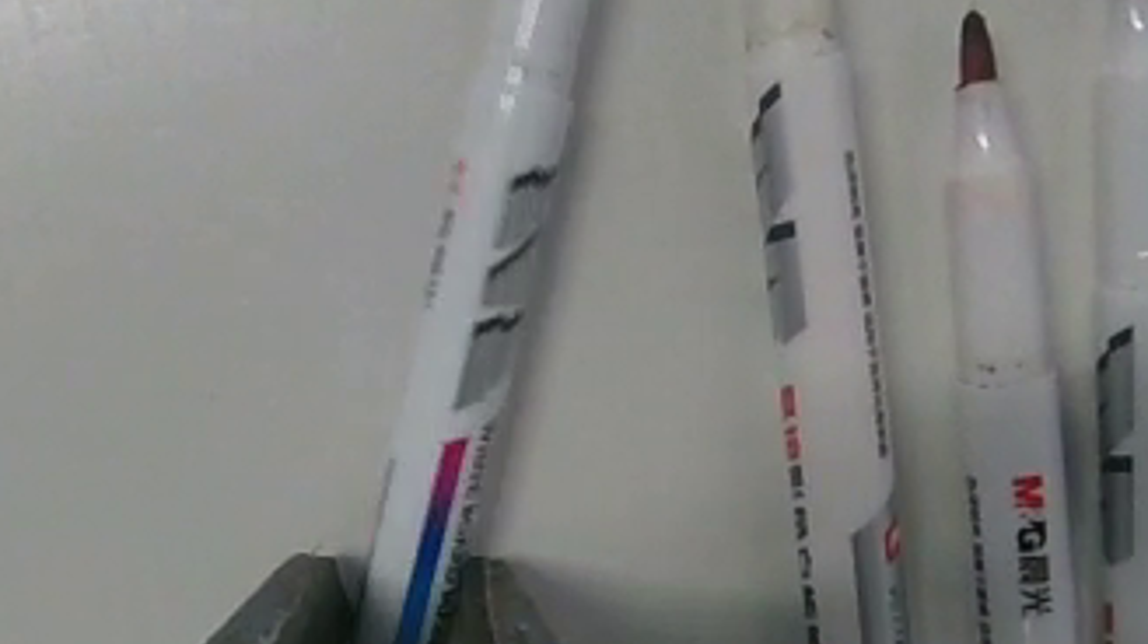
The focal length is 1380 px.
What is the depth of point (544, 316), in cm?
14.3
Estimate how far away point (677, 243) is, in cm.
14.0
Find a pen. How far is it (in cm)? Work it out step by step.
Position in the image: (484, 260)
Edge pixels: (413, 359), (509, 380)
Apparent size = √((509 − 413)² + (380 − 359)²) = 98 px
Real size ≈ 1.0 cm
Depth = focal length × real size ÷ apparent size = 1380 × 1.0 ÷ 98 = 14.1 cm
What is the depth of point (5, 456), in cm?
15.0
